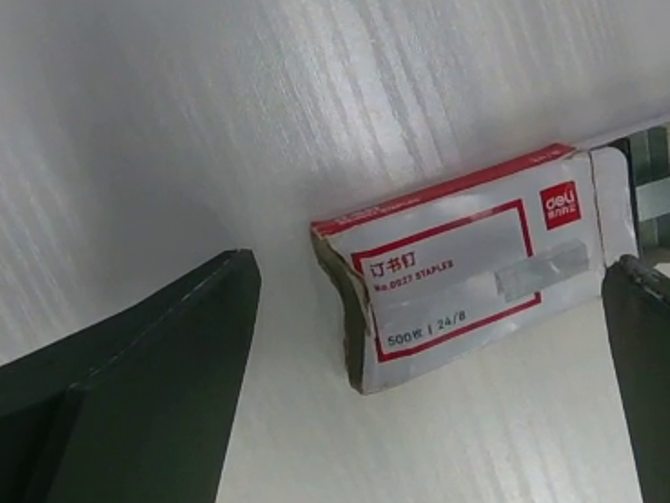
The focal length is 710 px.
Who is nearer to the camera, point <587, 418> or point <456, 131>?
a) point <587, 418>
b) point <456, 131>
b)
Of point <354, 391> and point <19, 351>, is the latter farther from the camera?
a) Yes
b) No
b)
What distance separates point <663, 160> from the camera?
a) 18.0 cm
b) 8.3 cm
a)
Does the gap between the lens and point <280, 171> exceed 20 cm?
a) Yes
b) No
b)
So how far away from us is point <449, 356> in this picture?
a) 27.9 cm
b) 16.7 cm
b)
